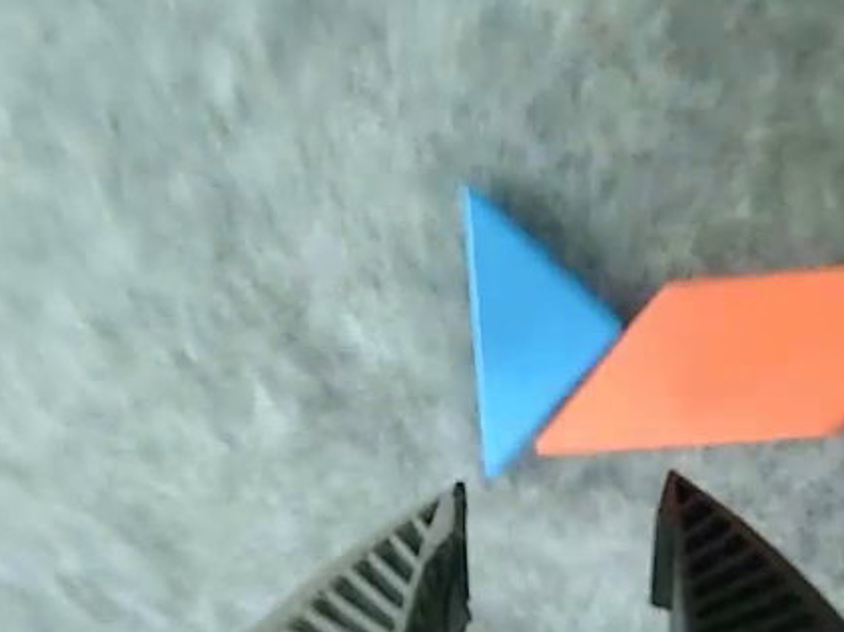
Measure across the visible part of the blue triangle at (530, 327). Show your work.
Actual span ≈ 2.3 cm
Edges: (472, 331), (619, 321)
Apparent span = sqrt((619 - 472)^2 + (331 - 321)^2) = 147 px
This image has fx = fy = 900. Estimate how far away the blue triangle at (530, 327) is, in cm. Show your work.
Depth = focal length * actual span / apparent span = 900 * 2.3 / 147 = 14.1 cm
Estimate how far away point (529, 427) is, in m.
0.147
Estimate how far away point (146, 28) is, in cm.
14.4
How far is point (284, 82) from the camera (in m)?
0.146
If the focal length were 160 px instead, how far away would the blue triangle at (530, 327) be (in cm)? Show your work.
Depth = focal length * actual span / apparent span = 160 * 2.3 / 147 = 2.5 cm
